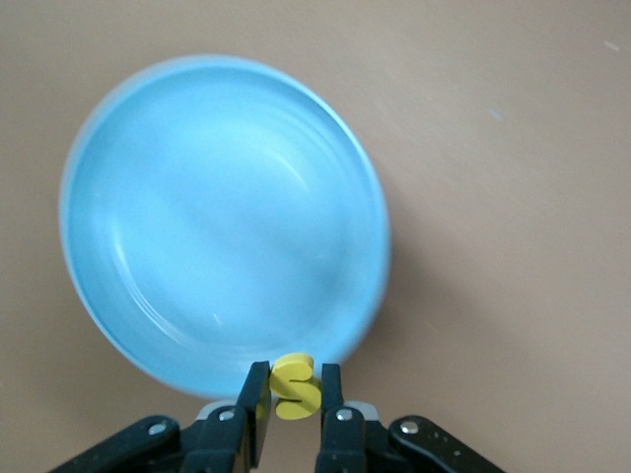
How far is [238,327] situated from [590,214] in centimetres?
21.7

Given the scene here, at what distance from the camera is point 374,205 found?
0.205m

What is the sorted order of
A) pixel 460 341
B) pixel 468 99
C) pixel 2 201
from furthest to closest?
pixel 2 201
pixel 460 341
pixel 468 99

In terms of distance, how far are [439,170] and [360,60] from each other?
77mm

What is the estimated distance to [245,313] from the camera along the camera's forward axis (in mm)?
241

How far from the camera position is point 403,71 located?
0.213 metres

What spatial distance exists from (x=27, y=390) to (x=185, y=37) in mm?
278

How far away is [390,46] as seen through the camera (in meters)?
0.212

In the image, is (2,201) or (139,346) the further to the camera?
(2,201)

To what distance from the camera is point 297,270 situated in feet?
0.762

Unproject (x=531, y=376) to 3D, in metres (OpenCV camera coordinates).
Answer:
(0.130, 0.083, 0.231)

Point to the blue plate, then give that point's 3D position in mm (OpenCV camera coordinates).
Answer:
[222, 218], at (-59, -14, 234)

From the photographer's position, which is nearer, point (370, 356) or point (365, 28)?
point (365, 28)

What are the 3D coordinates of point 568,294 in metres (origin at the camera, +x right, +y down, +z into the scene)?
(0.145, 0.031, 0.220)

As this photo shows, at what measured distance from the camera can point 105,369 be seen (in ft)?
0.892

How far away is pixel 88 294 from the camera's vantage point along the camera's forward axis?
23.8 cm

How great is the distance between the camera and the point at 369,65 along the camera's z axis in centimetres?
21.5

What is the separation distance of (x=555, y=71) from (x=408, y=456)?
0.679 feet
